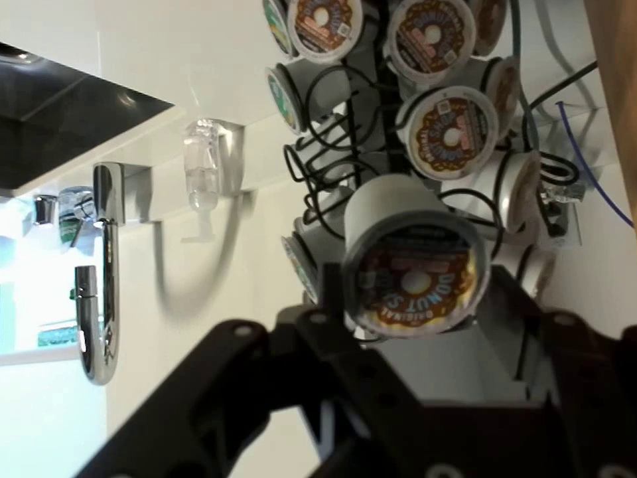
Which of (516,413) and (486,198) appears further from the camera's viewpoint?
(486,198)

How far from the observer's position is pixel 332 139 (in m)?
0.350

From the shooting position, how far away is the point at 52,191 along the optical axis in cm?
101.9

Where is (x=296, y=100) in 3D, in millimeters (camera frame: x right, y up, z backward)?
(-14, 90, -317)

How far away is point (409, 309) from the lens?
16.3 centimetres

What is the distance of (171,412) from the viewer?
0.293 feet

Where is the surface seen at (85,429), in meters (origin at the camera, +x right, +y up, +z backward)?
(-0.601, -0.492, -1.262)

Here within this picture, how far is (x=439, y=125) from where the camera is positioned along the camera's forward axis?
25.7cm

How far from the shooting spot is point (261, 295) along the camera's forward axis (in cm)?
80.8

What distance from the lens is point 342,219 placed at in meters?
0.310

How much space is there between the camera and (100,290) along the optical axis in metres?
0.877

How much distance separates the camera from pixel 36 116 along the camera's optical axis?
1.027m

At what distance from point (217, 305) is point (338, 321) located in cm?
76.4

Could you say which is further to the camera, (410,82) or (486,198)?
(410,82)

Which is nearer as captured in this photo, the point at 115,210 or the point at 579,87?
the point at 579,87

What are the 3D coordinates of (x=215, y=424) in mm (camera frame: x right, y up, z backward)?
(-20, -36, -95)

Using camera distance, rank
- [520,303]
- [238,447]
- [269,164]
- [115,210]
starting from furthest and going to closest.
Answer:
[115,210]
[269,164]
[520,303]
[238,447]

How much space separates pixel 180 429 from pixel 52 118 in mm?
1080

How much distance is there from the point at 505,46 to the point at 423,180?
0.458 meters

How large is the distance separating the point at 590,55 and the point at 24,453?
1.673 metres

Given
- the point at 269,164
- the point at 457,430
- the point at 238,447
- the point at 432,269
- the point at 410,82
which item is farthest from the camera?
the point at 269,164

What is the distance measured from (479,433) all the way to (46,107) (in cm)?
113.4

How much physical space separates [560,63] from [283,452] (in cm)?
74.4
